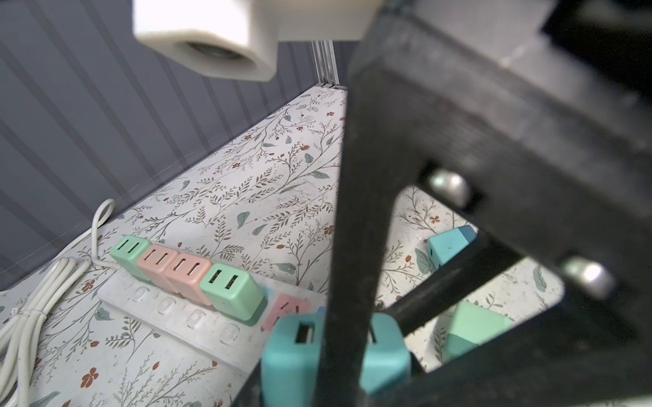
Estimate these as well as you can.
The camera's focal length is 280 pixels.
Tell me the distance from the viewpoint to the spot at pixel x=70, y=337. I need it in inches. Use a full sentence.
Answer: The spot at pixel x=70, y=337 has a depth from the camera of 12.4 inches.
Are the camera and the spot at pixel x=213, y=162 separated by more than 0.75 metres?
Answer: No.
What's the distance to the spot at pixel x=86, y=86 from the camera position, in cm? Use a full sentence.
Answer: The distance from the camera to the spot at pixel x=86, y=86 is 43.1 centimetres.
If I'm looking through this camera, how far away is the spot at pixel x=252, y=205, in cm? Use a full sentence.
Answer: The spot at pixel x=252, y=205 has a depth from the camera of 41.6 centimetres.
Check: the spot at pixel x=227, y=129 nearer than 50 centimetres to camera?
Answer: No.
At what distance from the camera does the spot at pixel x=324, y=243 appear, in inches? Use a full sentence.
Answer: The range from the camera to the spot at pixel x=324, y=243 is 13.1 inches.
